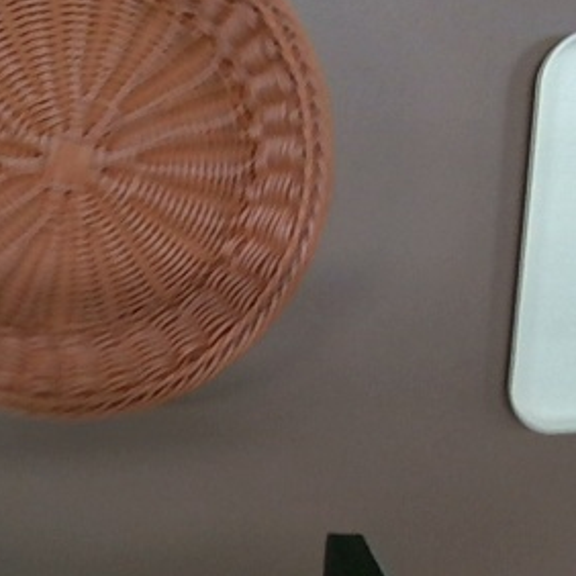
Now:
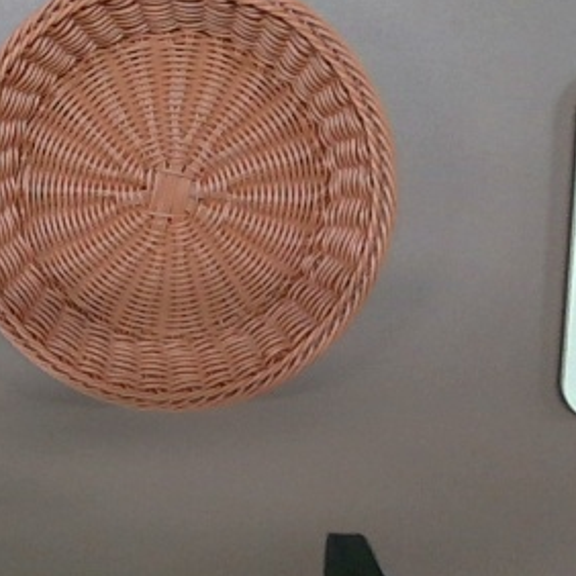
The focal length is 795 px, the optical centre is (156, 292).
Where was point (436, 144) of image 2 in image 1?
[376, 113]
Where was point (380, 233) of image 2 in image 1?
[313, 214]
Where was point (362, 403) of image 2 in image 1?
[289, 409]
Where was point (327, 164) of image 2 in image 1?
[253, 132]
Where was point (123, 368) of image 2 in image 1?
[10, 369]
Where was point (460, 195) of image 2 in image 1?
[403, 173]
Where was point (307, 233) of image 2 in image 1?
[229, 213]
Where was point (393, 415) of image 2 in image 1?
[323, 423]
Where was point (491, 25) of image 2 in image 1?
out of view
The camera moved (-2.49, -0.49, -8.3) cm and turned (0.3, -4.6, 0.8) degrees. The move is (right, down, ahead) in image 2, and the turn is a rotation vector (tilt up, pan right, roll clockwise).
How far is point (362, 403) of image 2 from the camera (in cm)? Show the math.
In image 1: (289, 409)
Lens distortion: small
Without the rotation = (289, 409) rotated by (-0.3, 4.6, -0.8) degrees = (357, 413)
Parallax in y = 413 - 403 = 10 px
Pixels from centre = 413 - 292 = 121 px
Depth = (focal length * move down - pixels from centre * move ahead) / parallax = (795 * (-0.49) - 121 * (-8.3)) / 10 = (-389.55 - (-1004.3)) / 10 = 614.75 / 10 = 61.5 cm
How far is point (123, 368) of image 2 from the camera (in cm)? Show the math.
In image 1: (10, 369)
Lens distortion: small
Without the rotation = (10, 369) rotated by (-0.3, 4.6, -0.8) degrees = (76, 374)
Parallax in x = 76 - 123 = -47 px
Pixels from centre = 76 - 156 = -80 px
Depth = (focal length * move right - pixels from centre * move ahead) / parallax = (795 * (-2.49) - (-80) * (-8.3)) / (-47) = (-1979.55 - 664) / (-47) = -2643.55 / (-47) = 56.2 cm
